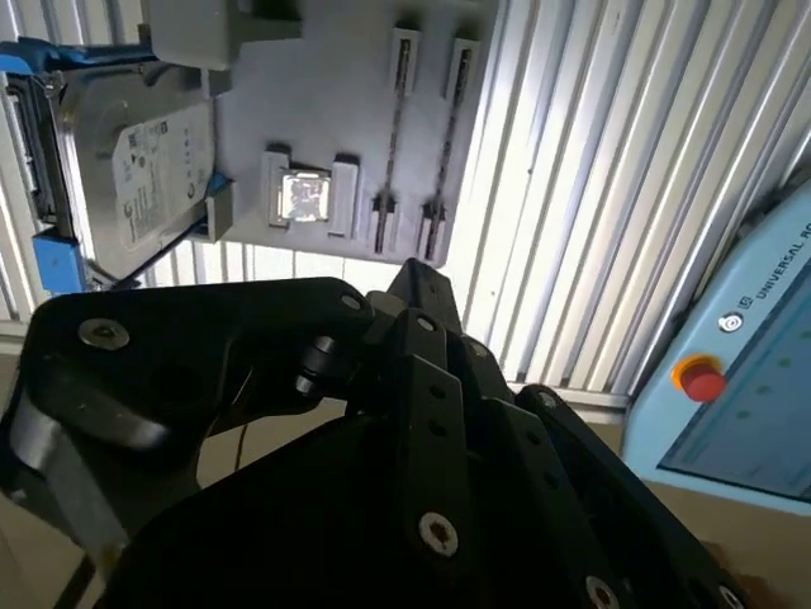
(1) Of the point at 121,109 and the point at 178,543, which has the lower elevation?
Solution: point at 121,109
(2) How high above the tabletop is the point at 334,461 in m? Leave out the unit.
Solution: 0.294
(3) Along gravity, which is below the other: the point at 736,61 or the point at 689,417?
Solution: point at 736,61
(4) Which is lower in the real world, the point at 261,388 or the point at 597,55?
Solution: point at 597,55
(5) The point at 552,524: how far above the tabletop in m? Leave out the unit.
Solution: 0.303
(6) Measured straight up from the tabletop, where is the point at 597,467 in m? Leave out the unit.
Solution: 0.280
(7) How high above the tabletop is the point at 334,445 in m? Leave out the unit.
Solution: 0.291
